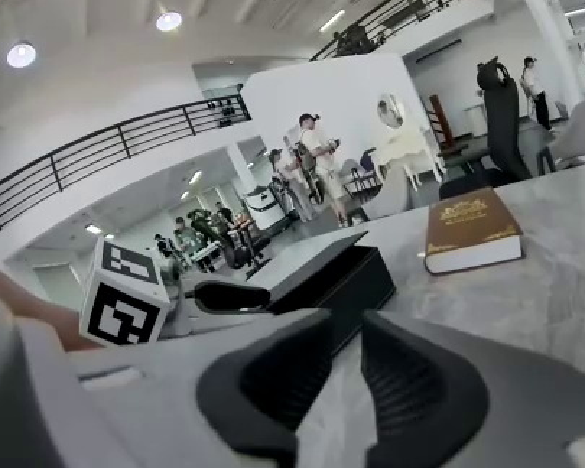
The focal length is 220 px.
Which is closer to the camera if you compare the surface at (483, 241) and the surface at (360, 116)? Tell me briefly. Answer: The surface at (483, 241) is nearer the lens.
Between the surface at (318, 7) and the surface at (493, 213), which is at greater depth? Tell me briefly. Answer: That's the surface at (318, 7).
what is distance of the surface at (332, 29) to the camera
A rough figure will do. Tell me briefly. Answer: The camera is 19 ft from the surface at (332, 29).
